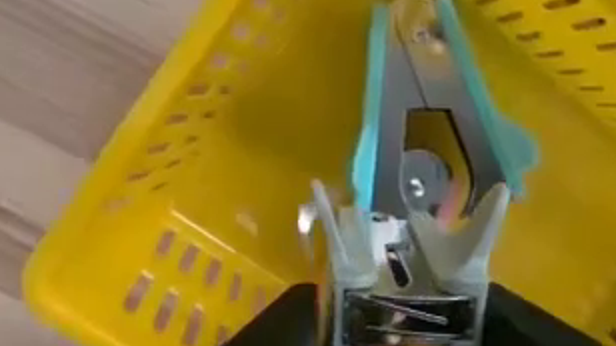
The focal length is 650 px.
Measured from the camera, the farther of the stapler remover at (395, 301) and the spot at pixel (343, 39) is the spot at pixel (343, 39).
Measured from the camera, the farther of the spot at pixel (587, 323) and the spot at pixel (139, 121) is the spot at pixel (587, 323).
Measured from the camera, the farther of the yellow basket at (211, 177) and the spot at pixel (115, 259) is the yellow basket at (211, 177).
